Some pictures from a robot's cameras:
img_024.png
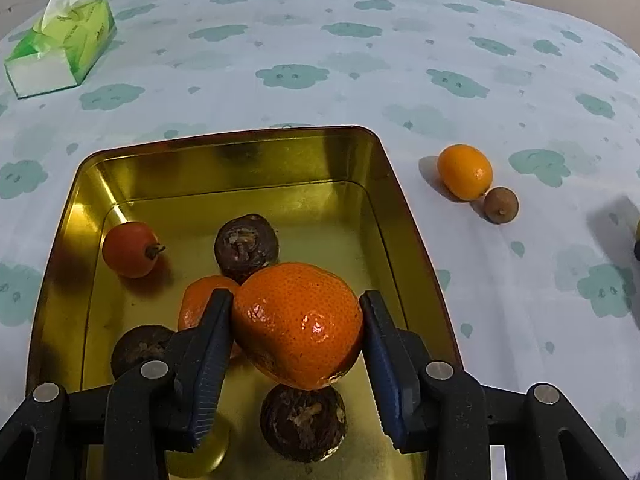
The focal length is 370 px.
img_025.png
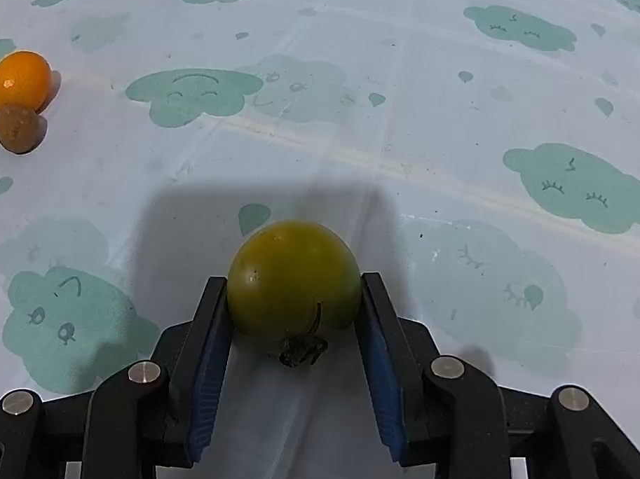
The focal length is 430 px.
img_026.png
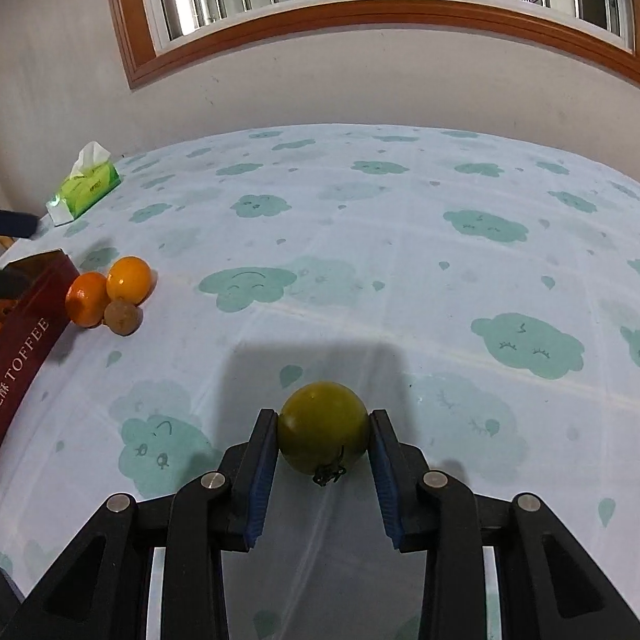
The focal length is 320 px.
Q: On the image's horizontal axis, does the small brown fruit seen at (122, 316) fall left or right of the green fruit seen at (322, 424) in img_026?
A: Left
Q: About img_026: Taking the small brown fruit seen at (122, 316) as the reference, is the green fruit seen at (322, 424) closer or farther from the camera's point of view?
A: Closer
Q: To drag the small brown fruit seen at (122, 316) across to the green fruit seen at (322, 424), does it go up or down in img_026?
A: Down
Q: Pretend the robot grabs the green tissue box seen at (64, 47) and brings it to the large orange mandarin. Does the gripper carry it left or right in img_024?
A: Right
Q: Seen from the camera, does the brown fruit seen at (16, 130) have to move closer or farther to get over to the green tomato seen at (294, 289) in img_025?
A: Closer
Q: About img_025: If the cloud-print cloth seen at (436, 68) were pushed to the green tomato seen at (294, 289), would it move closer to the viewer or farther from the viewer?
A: Closer
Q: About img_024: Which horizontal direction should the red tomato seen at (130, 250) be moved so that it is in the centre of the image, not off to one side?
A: Right
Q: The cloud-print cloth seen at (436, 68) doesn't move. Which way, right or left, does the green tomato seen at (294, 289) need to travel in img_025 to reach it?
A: Right
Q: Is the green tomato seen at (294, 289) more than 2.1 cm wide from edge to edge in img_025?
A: Yes
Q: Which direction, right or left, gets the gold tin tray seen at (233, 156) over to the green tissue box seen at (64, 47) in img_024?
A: Left
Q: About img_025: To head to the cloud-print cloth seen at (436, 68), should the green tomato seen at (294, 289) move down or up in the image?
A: Up
